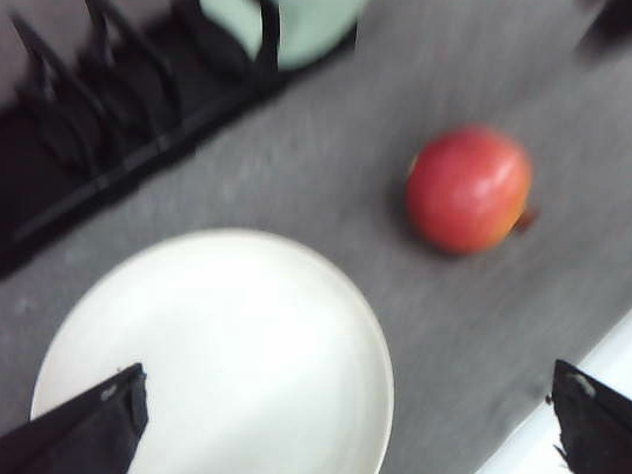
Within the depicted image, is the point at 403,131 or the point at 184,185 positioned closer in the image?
the point at 184,185

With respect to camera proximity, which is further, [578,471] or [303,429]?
[303,429]

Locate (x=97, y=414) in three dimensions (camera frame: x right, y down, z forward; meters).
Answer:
(-0.040, 0.033, 0.100)

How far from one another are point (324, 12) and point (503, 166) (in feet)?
0.60

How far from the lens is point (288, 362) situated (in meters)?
0.34

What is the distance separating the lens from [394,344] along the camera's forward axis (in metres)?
0.35

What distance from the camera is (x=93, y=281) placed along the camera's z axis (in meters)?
0.37

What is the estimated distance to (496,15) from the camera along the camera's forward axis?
50.1cm

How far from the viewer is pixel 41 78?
41.0 cm

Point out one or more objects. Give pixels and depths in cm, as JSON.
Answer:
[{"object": "pomegranate", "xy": [468, 189], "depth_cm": 33.4}]

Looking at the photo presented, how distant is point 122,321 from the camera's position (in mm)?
350

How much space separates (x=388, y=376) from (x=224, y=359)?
106mm

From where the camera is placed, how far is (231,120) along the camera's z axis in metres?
0.43

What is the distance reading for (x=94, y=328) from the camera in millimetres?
342

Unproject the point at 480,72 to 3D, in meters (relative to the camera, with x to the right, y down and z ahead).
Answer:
(0.145, -0.146, 0.469)

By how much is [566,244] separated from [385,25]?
25.5cm

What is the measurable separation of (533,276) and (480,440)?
124 mm

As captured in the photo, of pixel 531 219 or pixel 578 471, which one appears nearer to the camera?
pixel 578 471
